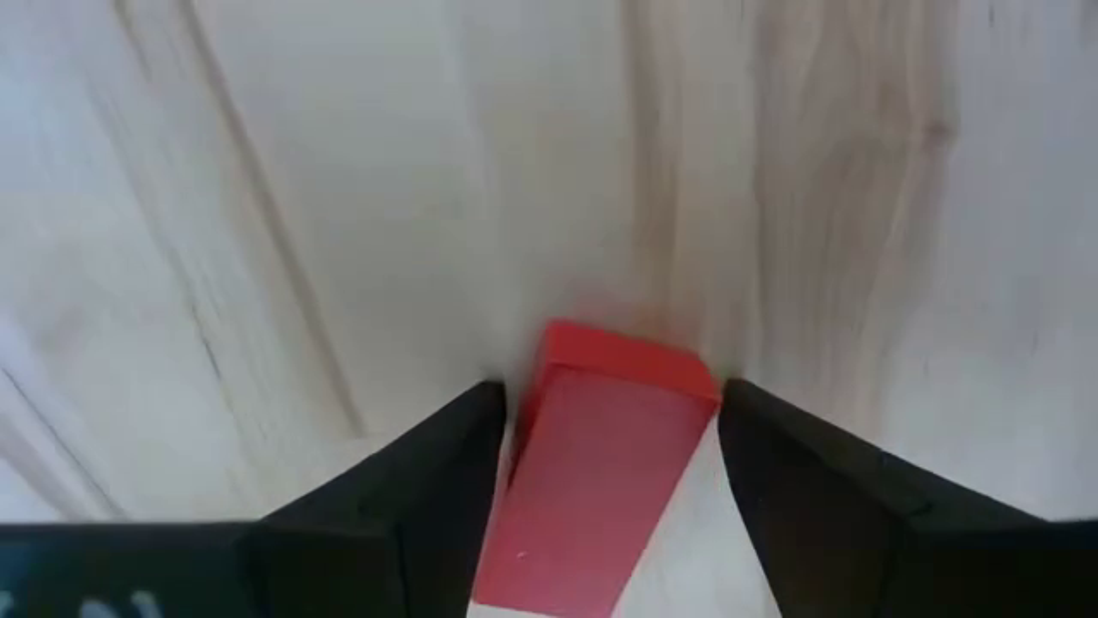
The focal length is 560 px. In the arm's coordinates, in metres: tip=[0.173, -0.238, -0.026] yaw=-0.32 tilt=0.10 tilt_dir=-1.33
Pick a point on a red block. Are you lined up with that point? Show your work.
Red block: at (623, 400)
Spot straight below the gripper: (610, 406)
Gap right in the picture ≈ -0.002 m
Gap up in the picture ≈ 0.014 m
Picture right, in the arm's axes = (cos(yaw), sin(yaw)) = (cos(-0.32), sin(-0.32)) = (0.949, -0.315)
Picture up, in the arm's axes = (-sin(yaw), cos(yaw)) = (0.315, 0.949)
Move = gap right × picture right + gap up × picture up = -0.002 × (0.949, -0.315) + 0.014 × (0.315, 0.949) = (0.003, 0.014) m
New position = tip + move = (0.173, -0.238) + (0.003, 0.014) = (0.176, -0.224) m
Distance to move = √(0.003² + 0.014²) = 0.014 m
Lined up (within 0.02 m)? 0.014 < 0.02, so yes
